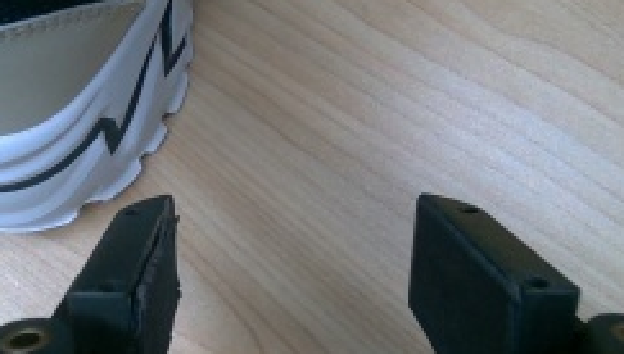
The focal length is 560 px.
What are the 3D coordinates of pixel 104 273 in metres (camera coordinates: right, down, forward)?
(-0.028, 0.013, 0.072)

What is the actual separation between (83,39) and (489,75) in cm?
11.9

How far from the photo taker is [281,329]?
0.511ft

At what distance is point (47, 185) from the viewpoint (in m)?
0.134

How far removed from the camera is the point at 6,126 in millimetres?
117

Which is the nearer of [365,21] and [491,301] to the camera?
[491,301]

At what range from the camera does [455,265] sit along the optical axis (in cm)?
9.0

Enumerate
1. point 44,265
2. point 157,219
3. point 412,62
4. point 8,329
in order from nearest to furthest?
point 8,329, point 157,219, point 44,265, point 412,62

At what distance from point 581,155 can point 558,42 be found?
36 mm

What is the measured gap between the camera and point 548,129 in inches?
6.88

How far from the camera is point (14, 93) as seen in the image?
0.110m

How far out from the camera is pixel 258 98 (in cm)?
16.9

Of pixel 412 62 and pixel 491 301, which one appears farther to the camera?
pixel 412 62

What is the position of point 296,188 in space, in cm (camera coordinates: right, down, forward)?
(-0.5, 0.3, 16.5)

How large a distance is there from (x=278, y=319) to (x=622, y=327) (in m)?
0.099

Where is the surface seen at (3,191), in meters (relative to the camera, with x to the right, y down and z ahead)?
(-0.076, 0.003, 0.129)

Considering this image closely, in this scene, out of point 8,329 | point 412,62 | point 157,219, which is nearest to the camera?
point 8,329

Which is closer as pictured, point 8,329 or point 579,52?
point 8,329

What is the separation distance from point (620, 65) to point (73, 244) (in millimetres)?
172

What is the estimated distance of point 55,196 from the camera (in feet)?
0.452

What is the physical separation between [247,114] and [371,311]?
68 millimetres

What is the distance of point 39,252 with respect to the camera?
0.154 metres

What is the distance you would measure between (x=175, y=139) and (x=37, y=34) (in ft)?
0.212
